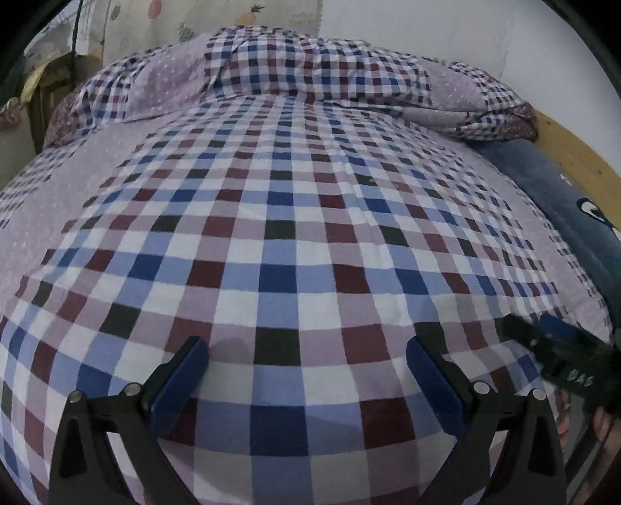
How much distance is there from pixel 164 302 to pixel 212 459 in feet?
0.32

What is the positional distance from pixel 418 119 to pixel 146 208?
737 mm

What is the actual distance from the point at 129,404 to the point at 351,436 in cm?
9.9

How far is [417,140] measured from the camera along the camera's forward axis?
479mm

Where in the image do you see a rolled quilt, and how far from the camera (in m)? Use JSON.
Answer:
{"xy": [310, 70], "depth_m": 0.464}

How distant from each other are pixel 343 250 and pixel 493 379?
15.8 centimetres

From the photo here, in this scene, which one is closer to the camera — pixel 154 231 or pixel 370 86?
pixel 154 231

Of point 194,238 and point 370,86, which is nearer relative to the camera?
point 194,238

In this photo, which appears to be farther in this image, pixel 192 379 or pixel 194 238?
pixel 194 238

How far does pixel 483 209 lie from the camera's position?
11.85 inches

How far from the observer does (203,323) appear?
0.13m

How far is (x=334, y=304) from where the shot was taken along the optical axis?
0.493 feet

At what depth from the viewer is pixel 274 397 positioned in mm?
107

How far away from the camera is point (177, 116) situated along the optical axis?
39.4 cm

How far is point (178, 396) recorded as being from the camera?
0.07 metres

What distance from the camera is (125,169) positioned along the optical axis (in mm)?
245

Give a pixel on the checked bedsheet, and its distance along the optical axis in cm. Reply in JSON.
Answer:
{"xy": [280, 232], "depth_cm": 18.8}

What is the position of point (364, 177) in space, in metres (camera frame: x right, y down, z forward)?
(0.072, -0.112, 0.271)

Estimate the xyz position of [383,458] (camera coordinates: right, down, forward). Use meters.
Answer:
(0.039, 0.096, 0.088)
